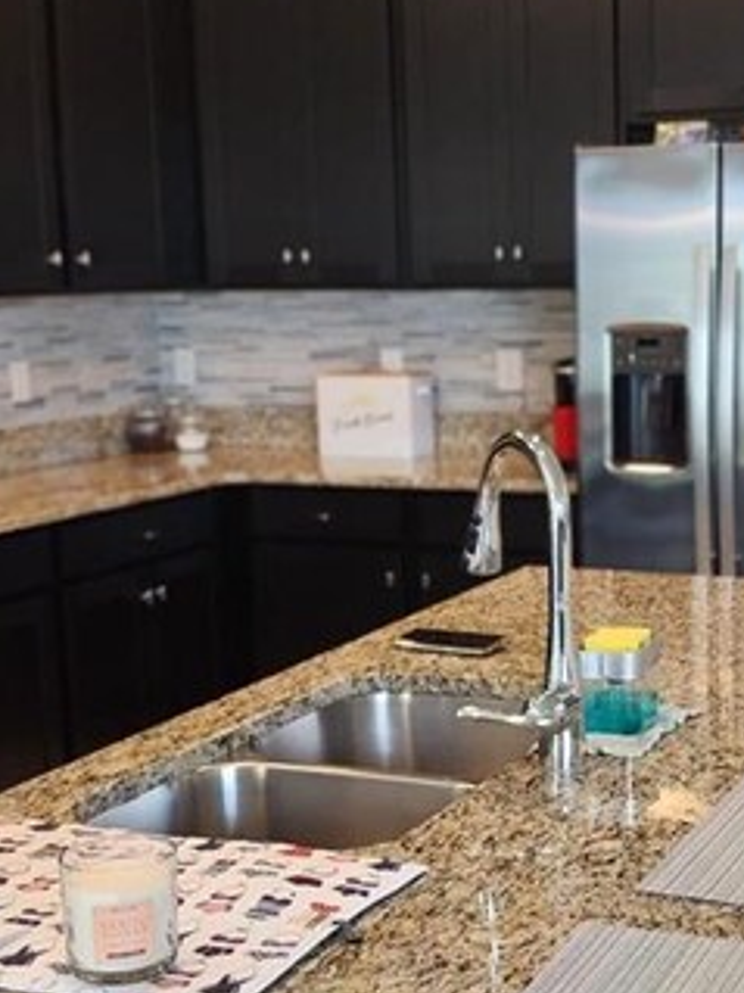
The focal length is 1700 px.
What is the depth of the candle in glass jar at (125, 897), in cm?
132.2
